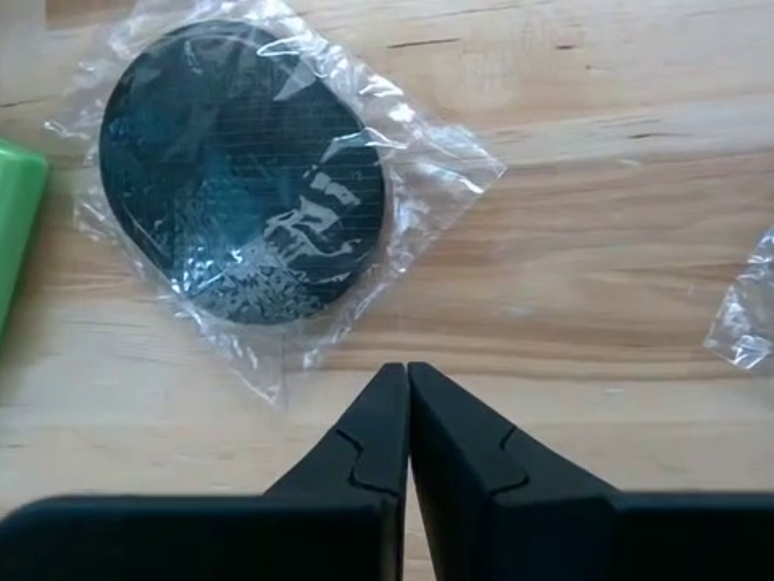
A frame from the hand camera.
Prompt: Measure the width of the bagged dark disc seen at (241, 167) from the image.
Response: About 0.098 meters

